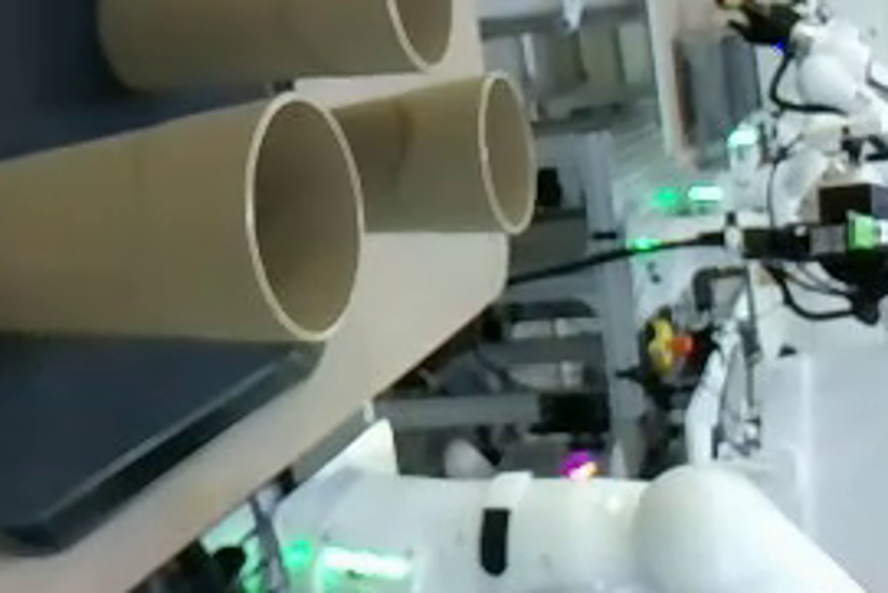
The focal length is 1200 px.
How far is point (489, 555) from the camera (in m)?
0.951
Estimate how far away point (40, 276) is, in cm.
41.3
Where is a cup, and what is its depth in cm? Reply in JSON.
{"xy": [214, 224], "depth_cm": 37.7}
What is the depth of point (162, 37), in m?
0.549
